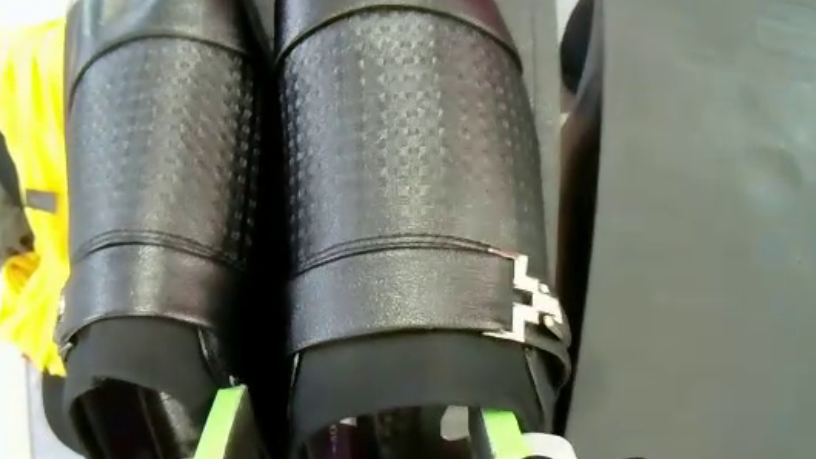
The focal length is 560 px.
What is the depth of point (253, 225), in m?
0.170
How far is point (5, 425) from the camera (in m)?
1.360
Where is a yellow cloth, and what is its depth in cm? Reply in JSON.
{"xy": [19, 68], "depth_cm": 52.5}
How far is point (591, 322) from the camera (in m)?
0.214
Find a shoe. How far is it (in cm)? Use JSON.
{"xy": [416, 204], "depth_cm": 13.9}
